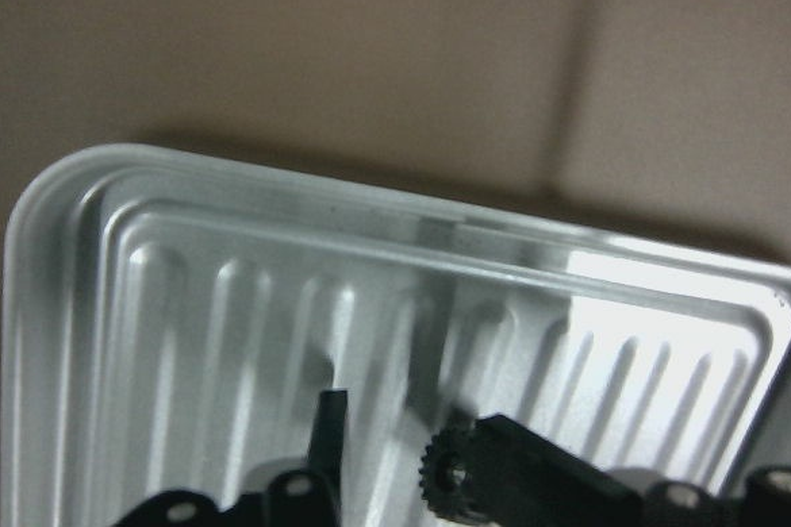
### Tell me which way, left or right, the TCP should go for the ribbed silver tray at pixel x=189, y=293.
Left

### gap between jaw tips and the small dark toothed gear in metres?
~0.012 m

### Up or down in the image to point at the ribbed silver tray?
Up

